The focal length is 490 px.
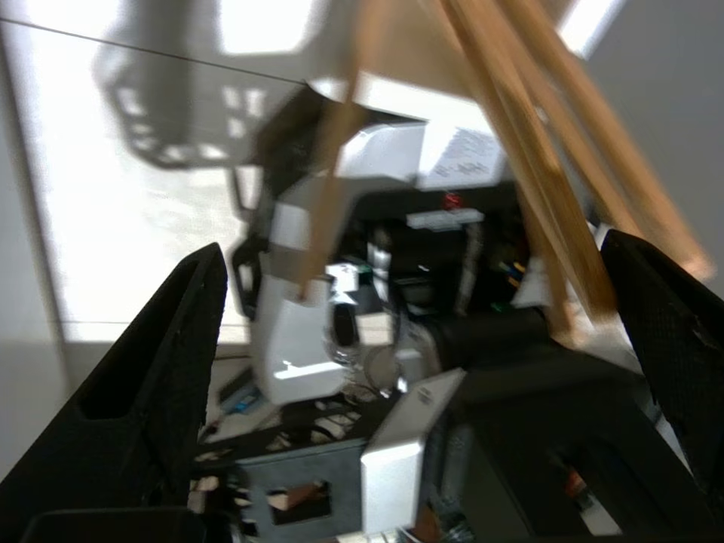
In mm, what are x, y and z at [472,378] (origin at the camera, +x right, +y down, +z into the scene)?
(102, 100, 448)

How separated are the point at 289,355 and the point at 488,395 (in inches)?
16.81

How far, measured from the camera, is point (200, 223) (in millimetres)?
871

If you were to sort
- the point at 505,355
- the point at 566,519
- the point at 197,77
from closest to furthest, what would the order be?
the point at 566,519, the point at 505,355, the point at 197,77

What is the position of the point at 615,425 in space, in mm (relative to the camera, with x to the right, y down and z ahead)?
(219, 134, 410)

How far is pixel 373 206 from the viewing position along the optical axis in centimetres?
59.8

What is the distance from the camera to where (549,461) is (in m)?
0.384

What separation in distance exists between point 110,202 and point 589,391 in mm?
753

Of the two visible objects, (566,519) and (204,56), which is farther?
(204,56)

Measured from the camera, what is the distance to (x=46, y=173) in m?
0.747

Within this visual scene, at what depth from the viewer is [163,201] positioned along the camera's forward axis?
824mm

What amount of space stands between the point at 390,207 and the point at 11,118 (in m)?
0.535

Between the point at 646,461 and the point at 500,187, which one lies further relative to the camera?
the point at 500,187

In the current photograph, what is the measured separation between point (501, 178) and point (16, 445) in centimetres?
77.5

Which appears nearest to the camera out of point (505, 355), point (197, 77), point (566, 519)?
point (566, 519)

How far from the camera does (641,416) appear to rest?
412 mm

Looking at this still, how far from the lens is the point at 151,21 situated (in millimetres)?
634

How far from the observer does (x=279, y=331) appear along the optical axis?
74.4 cm

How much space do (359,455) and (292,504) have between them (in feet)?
0.314

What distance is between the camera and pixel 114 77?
66.9 cm

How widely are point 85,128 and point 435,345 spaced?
58.7 cm

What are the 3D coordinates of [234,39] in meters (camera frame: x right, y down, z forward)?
(-0.173, -0.314, 0.668)

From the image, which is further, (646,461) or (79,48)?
(79,48)
